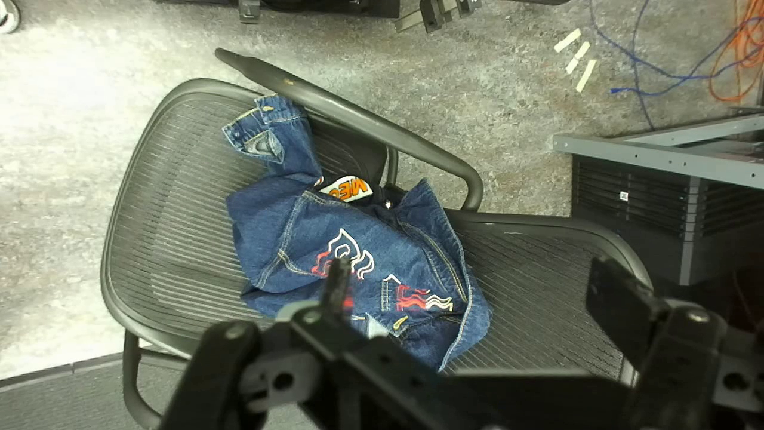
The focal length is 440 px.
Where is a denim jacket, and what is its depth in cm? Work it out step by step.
Location: (420, 303)
Endpoints: (244, 188), (486, 331)
Apparent size = √((486 - 244)² + (331 - 188)²) = 281 px
Physical size ≈ 43.1 cm
Distance = focal length · physical size / apparent size = 440 · 43.1 / 281 = 67.5 cm
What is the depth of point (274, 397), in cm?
11.4
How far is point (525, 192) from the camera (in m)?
1.508
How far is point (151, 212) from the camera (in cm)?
79.8
